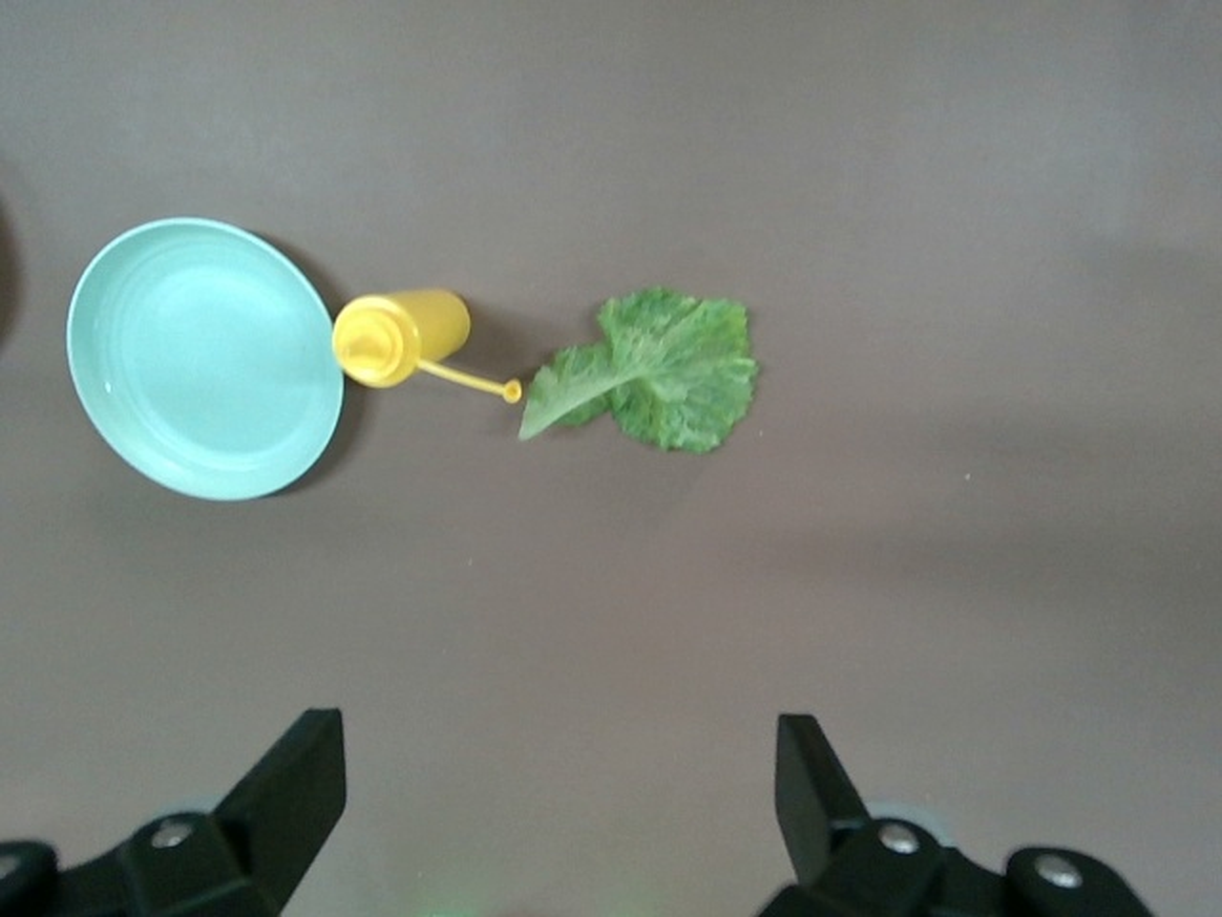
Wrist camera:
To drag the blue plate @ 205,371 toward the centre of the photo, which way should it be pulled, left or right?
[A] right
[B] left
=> [A] right
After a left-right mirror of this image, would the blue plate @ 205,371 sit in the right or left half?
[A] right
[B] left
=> [A] right
